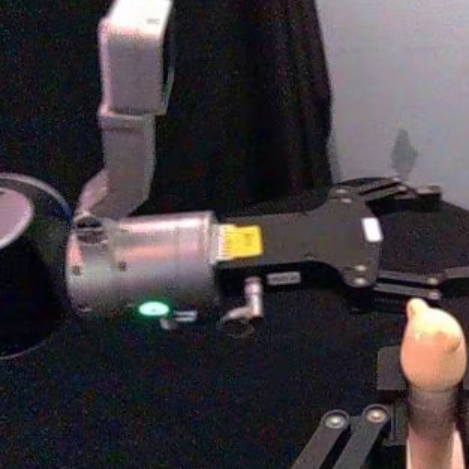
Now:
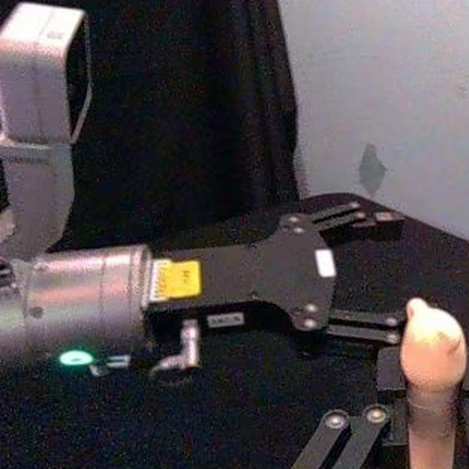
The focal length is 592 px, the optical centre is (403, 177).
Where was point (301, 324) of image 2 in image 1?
[352, 281]
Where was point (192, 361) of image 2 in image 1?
[256, 312]
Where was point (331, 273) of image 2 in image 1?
[378, 238]
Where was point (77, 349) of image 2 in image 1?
[155, 300]
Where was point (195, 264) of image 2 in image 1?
[256, 229]
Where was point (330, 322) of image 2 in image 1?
[378, 281]
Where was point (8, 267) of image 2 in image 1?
[100, 225]
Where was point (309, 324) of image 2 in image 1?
[359, 282]
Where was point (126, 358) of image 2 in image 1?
[193, 313]
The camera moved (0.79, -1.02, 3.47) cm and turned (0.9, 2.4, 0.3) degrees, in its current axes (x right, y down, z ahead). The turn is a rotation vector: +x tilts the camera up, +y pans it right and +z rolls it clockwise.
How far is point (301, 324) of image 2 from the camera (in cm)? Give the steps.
In image 1: (352, 281)
Lens distortion: small
Without the rotation = (352, 281) rotated by (-0.9, -2.4, -0.3) degrees = (327, 291)
Parallax in y = 291 − 324 = -33 px
Pixels from centre = 291 − 177 = 114 px
Depth = (focal length × move down − pixels from centre × move ahead) ÷ parallax = (592 × (-1.02) − 114 × 3.47) ÷ (-33) = (-603.84 − 395.58) ÷ (-33) = -999.42 ÷ (-33) = 30.3 cm
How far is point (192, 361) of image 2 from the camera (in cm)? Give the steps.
In image 1: (256, 312)
Lens distortion: small
Without the rotation = (256, 312) rotated by (-0.9, -2.4, -0.3) degrees = (230, 324)
Parallax in x = 230 − 192 = 38 px
Pixels from centre = 230 − 403 = -173 px
Depth = (focal length × move right − pixels from centre × move ahead) ÷ parallax = (592 × 0.79 − (-173) × 3.47) ÷ 38 = (467.68 − (-600.31)) ÷ 38 = 1067.99 ÷ 38 = 28.1 cm
